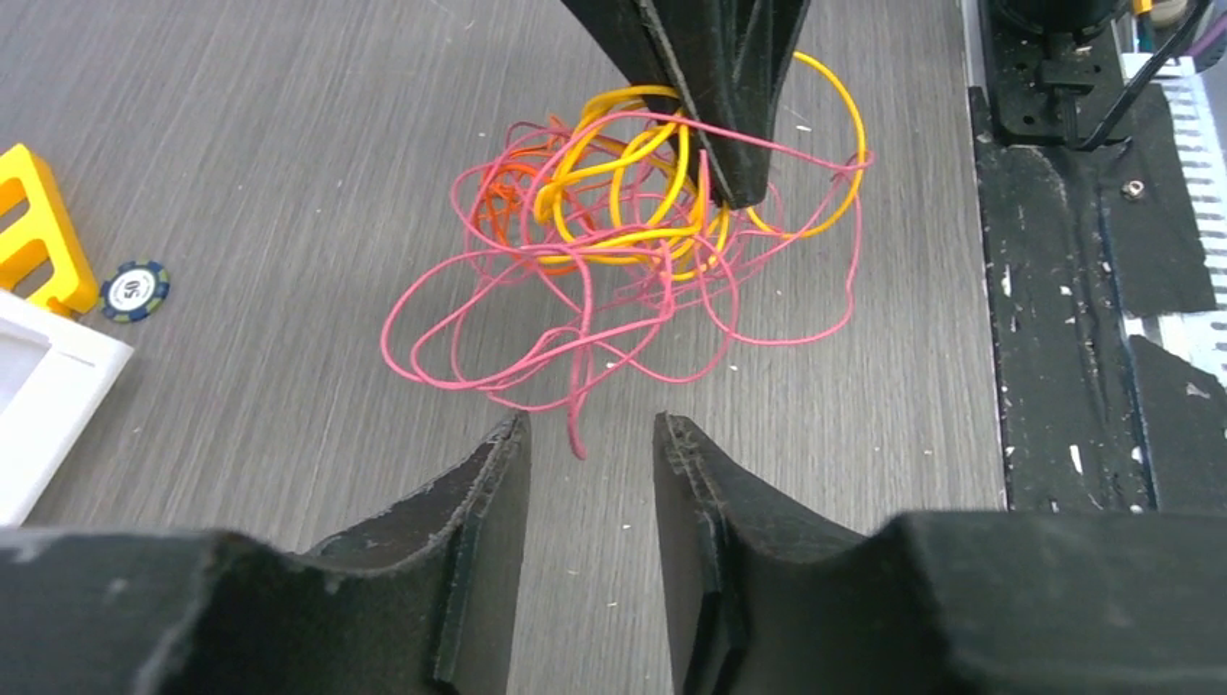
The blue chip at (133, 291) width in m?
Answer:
0.041 m.
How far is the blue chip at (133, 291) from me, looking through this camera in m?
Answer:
0.359 m.
